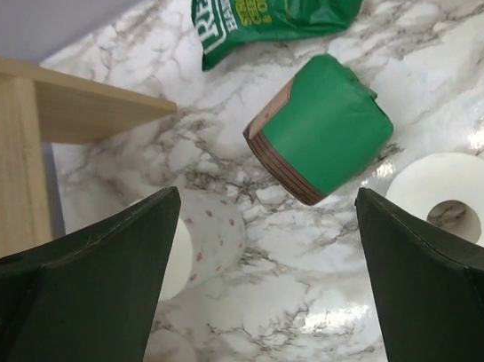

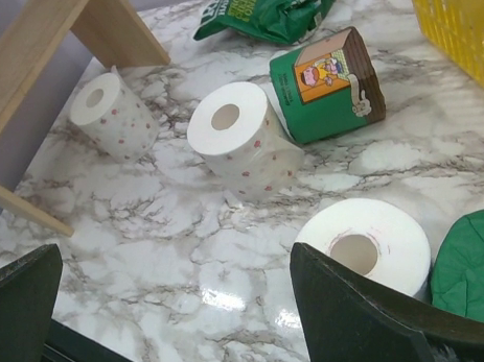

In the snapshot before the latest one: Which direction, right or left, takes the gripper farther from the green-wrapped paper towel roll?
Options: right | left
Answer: left
